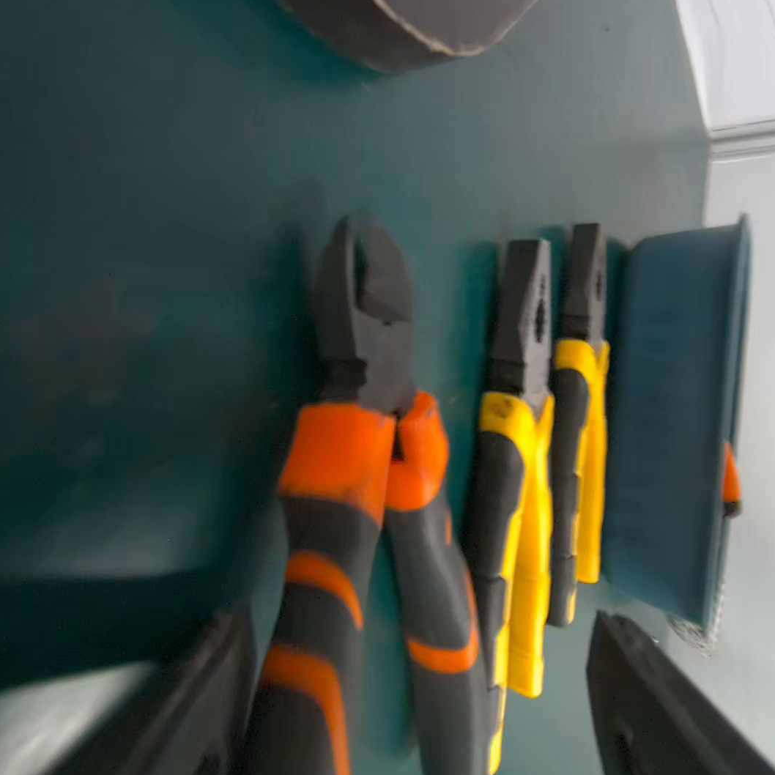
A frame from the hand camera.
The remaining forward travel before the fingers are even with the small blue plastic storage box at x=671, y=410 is 18.0cm.
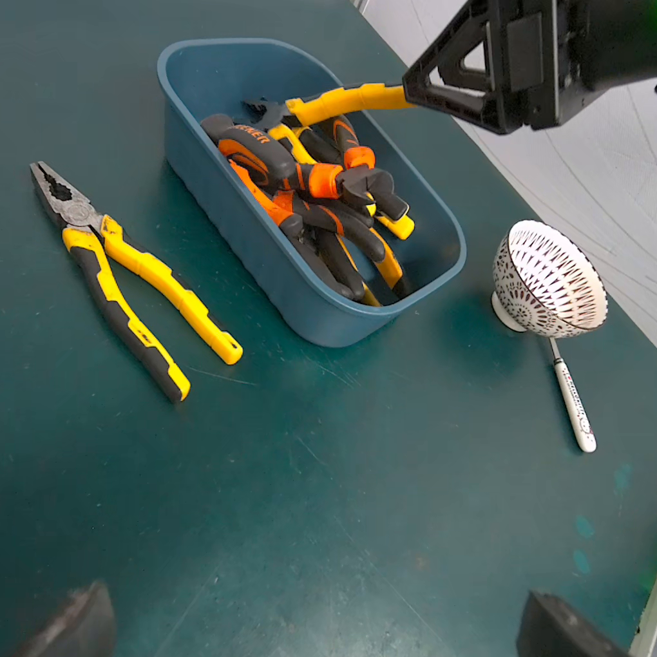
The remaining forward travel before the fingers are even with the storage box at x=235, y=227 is 25.0cm.
